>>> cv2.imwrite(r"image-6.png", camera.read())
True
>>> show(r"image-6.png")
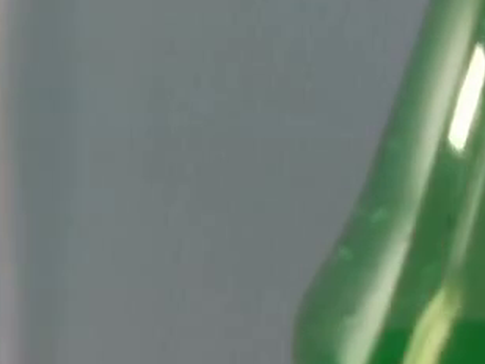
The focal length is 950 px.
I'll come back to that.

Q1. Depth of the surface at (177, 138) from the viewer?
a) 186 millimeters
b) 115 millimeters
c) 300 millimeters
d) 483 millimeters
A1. c)

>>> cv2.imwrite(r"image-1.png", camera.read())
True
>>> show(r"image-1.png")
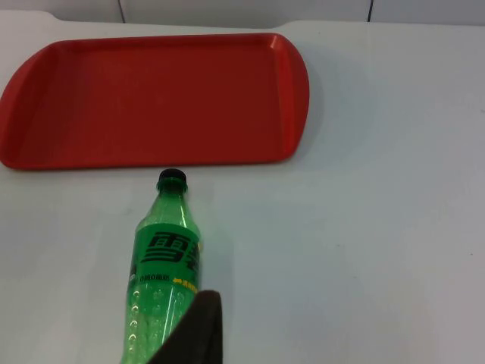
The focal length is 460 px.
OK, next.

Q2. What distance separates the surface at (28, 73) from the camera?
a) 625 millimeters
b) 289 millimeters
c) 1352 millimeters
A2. a)

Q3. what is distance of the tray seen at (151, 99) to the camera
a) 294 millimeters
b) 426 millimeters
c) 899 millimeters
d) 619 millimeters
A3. d)

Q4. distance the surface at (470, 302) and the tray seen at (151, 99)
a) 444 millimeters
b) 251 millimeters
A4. a)

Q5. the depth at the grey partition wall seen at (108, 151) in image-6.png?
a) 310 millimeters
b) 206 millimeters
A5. a)

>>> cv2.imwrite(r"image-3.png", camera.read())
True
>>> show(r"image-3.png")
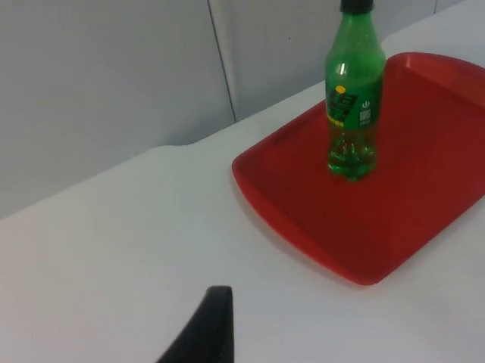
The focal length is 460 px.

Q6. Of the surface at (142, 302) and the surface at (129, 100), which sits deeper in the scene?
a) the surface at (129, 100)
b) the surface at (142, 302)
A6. a)

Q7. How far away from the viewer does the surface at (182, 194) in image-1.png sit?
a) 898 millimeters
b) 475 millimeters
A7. b)

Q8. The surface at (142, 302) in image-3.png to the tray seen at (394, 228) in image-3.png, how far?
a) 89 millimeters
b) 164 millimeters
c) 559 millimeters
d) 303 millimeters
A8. d)

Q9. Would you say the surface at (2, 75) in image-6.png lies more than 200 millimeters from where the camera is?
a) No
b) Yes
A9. b)

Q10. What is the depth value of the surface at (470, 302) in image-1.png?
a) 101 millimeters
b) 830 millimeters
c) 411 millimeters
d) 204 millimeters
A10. c)

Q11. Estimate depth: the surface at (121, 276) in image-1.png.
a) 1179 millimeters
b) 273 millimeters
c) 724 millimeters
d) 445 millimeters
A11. d)

